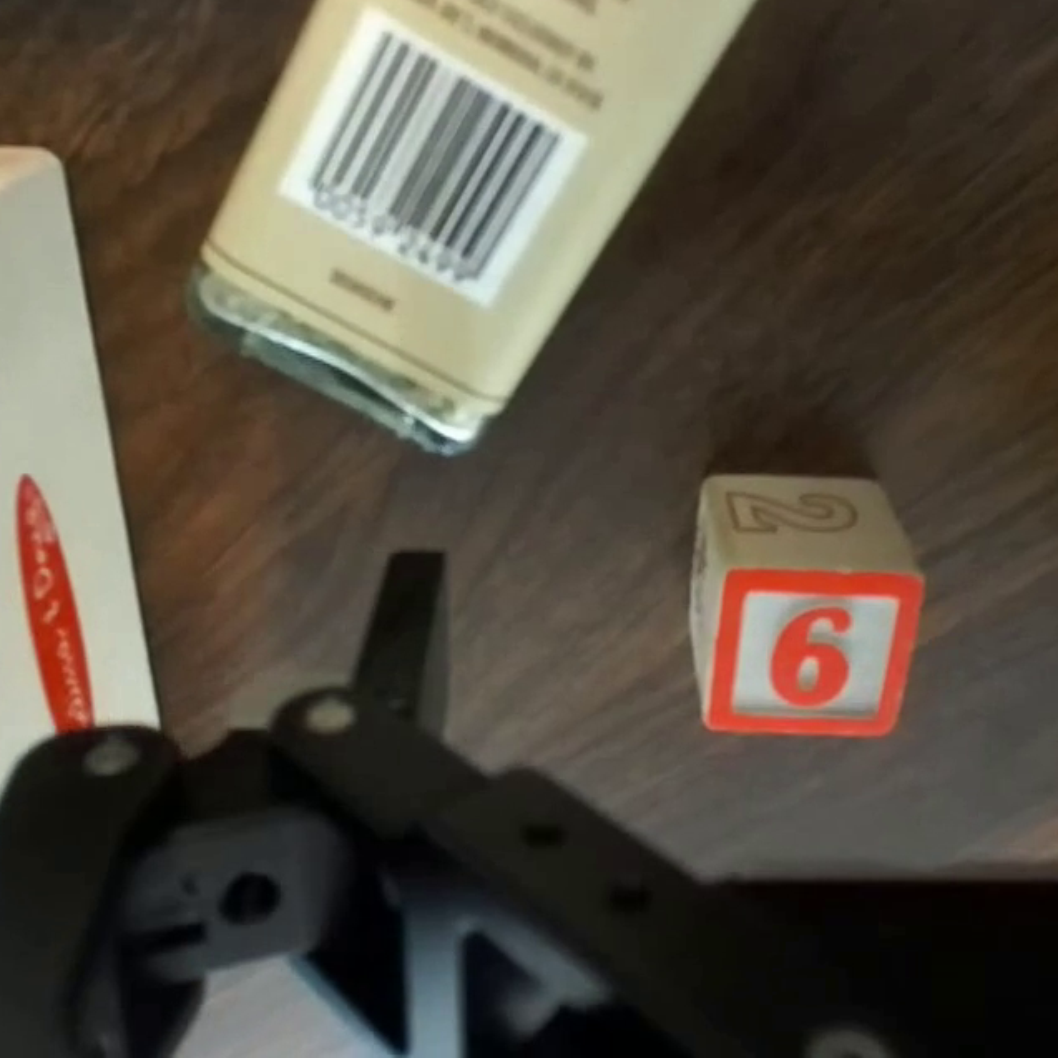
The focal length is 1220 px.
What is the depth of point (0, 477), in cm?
16.4
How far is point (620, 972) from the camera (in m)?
0.077
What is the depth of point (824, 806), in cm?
23.7
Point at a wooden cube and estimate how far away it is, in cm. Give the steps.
Position in the image: (809, 582)
Edge pixels: (802, 734), (811, 476)
Size in pixels = √((811 - 802)² + (734 - 476)²) = 258 px
Physical size ≈ 4.1 cm
Depth = focal length · physical size / size in pixels = 1220 · 4.1 / 258 = 19.4 cm
